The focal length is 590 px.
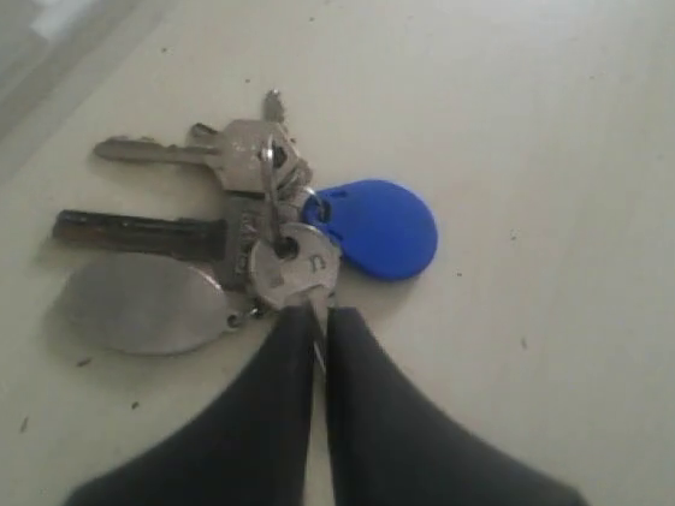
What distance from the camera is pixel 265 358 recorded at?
0.10 meters

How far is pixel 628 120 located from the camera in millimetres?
199

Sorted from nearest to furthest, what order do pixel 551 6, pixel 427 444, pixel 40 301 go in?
pixel 427 444 < pixel 40 301 < pixel 551 6

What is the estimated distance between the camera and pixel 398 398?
0.09 m

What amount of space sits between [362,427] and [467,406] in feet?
0.29

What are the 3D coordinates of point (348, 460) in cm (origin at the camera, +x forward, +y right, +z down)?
(9.0, 0.2, 3.1)

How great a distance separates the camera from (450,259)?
0.17 m

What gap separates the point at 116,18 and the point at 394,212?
10.2 centimetres

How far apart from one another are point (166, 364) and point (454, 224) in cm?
8.9

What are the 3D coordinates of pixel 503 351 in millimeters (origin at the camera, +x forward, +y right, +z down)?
(165, 46, 27)

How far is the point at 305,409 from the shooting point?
83 millimetres

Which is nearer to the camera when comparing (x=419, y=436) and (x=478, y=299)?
(x=419, y=436)

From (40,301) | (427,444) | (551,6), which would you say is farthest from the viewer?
(551,6)

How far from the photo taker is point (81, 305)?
14.6 cm

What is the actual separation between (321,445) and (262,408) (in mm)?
76

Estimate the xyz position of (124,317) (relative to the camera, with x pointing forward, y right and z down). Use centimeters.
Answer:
(14.6, -5.2, 1.6)

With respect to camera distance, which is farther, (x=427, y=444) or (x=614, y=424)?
(x=614, y=424)

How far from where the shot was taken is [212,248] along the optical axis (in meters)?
0.15

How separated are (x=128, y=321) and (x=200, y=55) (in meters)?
0.08

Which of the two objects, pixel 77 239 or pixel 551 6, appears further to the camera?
pixel 551 6

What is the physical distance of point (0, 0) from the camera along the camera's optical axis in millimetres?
166

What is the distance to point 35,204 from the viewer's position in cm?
15.4
